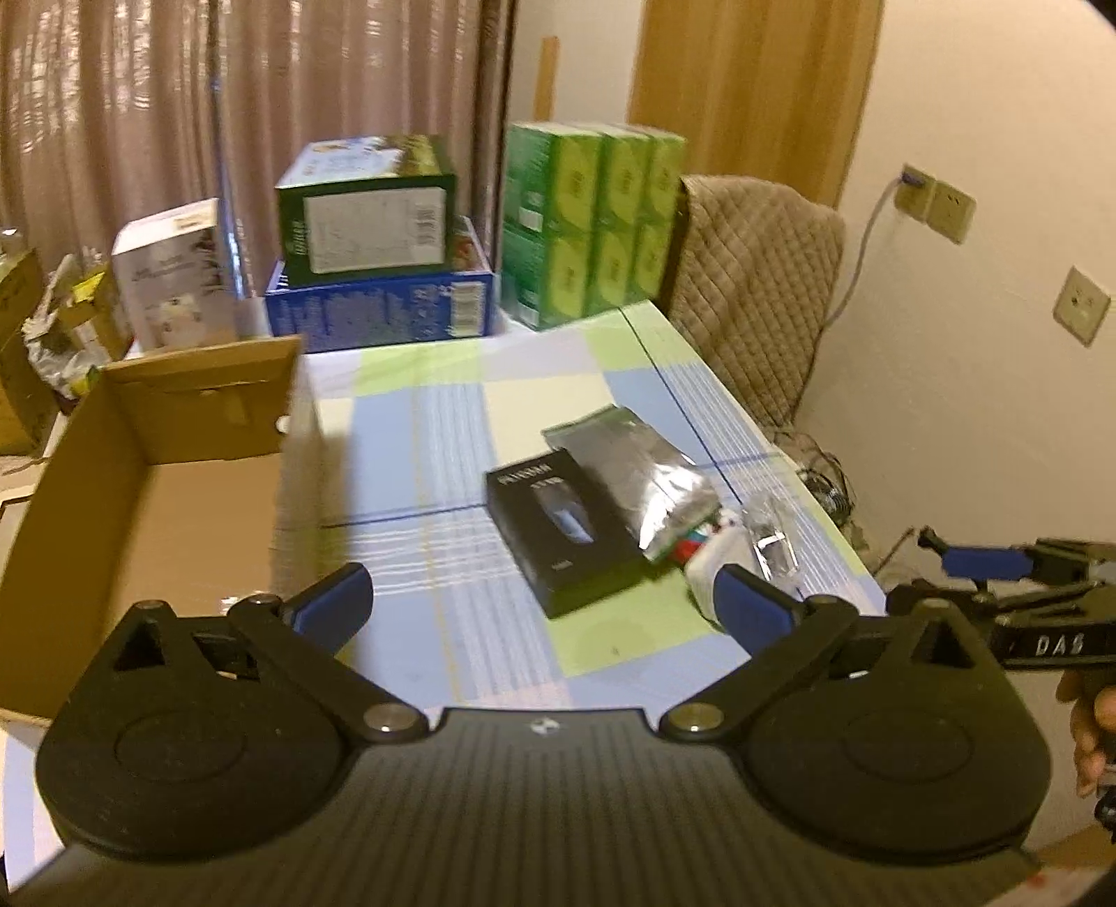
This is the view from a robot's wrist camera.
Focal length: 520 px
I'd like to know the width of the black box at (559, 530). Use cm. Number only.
9.1

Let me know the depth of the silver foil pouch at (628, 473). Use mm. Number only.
433

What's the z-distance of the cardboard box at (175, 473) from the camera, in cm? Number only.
42.8

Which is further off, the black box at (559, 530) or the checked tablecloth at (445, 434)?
checked tablecloth

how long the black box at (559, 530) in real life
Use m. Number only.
0.132

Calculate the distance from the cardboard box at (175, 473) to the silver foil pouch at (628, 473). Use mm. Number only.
442

